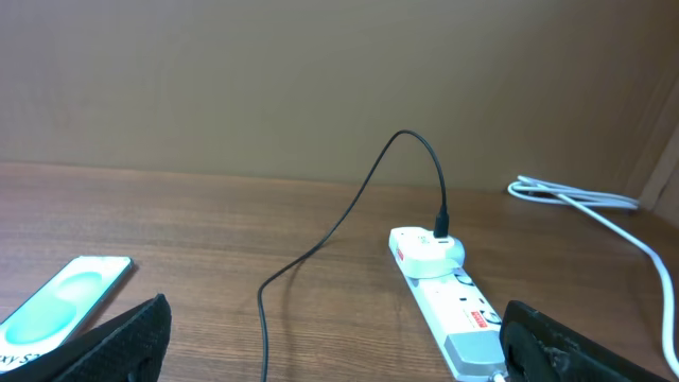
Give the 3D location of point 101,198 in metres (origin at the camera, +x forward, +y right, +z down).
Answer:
(0.537, -0.369, 0.014)

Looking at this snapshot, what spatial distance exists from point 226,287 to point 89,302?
127 mm

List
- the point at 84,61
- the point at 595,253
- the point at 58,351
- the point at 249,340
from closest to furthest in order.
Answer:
the point at 58,351, the point at 249,340, the point at 595,253, the point at 84,61

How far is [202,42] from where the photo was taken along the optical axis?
55.2 centimetres

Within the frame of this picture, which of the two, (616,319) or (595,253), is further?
(595,253)

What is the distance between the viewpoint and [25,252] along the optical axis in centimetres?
41.0

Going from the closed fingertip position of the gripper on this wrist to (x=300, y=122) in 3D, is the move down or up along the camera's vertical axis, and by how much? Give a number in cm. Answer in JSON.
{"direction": "up", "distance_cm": 15.4}

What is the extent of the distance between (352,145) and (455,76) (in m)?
0.206

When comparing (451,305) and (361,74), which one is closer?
(451,305)

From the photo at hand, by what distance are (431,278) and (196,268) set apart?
0.264m

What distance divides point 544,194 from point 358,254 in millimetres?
403

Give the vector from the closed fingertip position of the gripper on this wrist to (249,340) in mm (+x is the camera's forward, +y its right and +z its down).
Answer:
(217, -78, 102)

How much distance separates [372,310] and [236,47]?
0.453 metres

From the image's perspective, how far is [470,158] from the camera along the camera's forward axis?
24.60 inches

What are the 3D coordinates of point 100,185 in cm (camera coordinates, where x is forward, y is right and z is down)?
(58.3, -40.3, -0.9)

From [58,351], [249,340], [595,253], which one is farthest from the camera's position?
[595,253]

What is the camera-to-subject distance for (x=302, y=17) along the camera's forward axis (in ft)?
1.746

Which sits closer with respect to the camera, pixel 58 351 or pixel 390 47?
pixel 58 351

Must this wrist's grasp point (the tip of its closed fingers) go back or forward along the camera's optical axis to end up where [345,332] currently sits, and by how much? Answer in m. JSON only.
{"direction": "forward", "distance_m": 0.232}

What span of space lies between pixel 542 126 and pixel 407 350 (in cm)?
48.2

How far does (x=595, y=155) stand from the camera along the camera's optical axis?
61.4cm

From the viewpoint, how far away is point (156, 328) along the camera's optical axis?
8.8 cm

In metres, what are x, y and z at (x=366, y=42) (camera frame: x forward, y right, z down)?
(0.545, 0.048, -0.234)

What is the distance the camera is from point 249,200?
0.564m

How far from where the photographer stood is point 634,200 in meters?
0.611

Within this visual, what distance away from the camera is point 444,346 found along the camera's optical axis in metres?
0.305

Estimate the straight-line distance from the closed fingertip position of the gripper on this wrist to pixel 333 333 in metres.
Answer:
0.251
